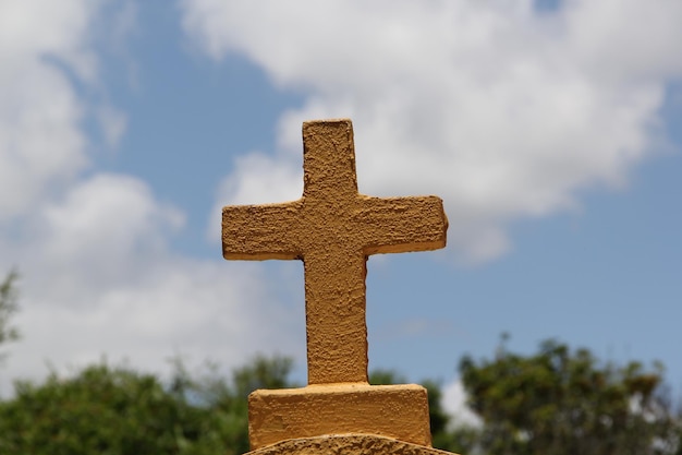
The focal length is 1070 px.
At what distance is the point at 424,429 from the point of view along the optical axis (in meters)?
4.79

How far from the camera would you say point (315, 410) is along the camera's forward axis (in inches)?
189

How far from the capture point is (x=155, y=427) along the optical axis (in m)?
15.8

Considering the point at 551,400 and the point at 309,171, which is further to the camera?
the point at 551,400

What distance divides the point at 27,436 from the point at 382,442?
12143 millimetres

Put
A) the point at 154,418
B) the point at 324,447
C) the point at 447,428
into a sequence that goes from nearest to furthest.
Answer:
the point at 324,447
the point at 154,418
the point at 447,428

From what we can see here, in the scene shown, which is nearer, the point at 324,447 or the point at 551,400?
the point at 324,447

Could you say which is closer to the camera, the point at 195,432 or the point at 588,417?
the point at 195,432

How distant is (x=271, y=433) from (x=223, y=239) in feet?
3.24

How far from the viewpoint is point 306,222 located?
514 cm

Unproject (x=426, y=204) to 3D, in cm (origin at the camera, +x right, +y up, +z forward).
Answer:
(41, 11, 512)

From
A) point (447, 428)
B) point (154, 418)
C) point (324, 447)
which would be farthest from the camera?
point (447, 428)

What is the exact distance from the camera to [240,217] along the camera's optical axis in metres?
5.23

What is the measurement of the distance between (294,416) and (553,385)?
19.9 m

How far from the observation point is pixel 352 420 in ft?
15.7

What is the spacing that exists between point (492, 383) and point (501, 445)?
1.63 metres

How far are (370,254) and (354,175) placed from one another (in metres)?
0.40

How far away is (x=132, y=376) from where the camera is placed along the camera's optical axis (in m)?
16.7

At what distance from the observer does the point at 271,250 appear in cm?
514

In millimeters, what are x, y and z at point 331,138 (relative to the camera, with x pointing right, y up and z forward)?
(-46, 442, 5285)

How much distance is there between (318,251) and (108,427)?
37.1ft

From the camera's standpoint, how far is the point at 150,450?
15594 mm

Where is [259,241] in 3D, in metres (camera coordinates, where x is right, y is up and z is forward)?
(-0.39, -0.07, 5.17)
